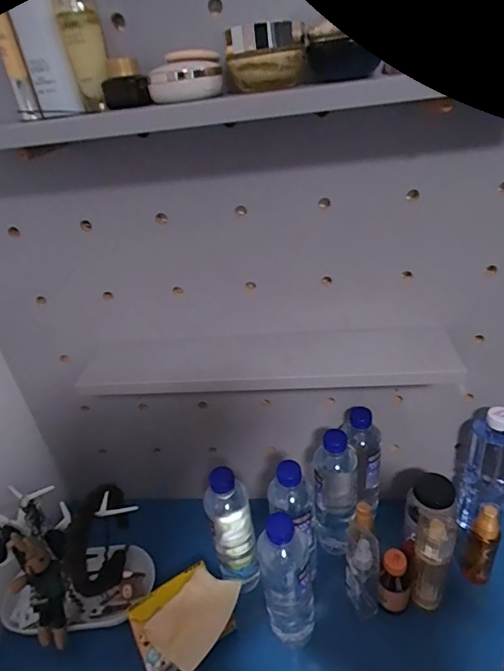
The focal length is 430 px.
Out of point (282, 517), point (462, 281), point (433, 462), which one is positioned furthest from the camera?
point (433, 462)

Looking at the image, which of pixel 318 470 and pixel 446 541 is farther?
pixel 318 470

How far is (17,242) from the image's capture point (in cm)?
57.5

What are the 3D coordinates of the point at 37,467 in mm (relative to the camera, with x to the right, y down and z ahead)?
(-408, 252, 816)

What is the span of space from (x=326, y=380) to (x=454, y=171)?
0.913 ft

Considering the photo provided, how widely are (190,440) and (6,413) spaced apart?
32.1cm

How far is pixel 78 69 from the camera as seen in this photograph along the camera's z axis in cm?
41.1

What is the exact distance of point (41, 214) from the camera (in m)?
0.584

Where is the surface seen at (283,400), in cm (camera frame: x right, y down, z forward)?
(5.0, 10.2, 67.2)

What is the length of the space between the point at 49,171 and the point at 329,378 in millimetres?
410

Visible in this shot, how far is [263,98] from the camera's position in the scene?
0.409 meters

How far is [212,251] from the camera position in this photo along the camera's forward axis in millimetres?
603

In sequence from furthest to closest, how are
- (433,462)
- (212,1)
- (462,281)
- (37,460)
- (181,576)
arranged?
1. (37,460)
2. (433,462)
3. (181,576)
4. (462,281)
5. (212,1)

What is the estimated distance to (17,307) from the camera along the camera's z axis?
640 mm

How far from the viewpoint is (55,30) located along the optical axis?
0.396 metres

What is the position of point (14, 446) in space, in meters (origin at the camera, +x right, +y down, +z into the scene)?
(-0.431, 0.201, 0.777)

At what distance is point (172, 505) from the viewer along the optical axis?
2.667 ft

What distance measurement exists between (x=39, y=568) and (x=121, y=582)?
155mm

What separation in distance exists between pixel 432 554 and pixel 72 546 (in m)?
0.459

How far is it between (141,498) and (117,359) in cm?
29.6

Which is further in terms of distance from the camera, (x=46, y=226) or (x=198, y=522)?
(x=198, y=522)

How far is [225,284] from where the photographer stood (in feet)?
2.072

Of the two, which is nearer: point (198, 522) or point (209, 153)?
point (209, 153)
